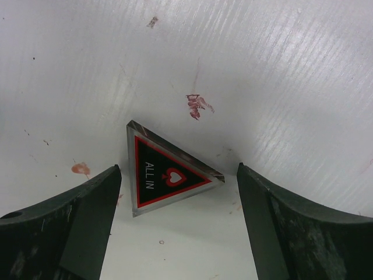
Q: Estimate the camera's range to the triangular marker @ (166, 175).
A: Depth: 14.8 cm.
Q: Which of these two is further from the camera: the spot at pixel (147, 20), the spot at pixel (33, 223)?
A: Looks like the spot at pixel (147, 20).
Q: Looking at this photo, what's the depth of the spot at pixel (48, 184)?
A: The spot at pixel (48, 184) sits about 16.4 cm away.
Q: Is the camera more than 2.8 cm away from the spot at pixel (39, 232)? Yes or no?
A: Yes
Q: Is the spot at pixel (257, 65) nearer than 7.5 cm to the camera or not? Yes or no?
A: No
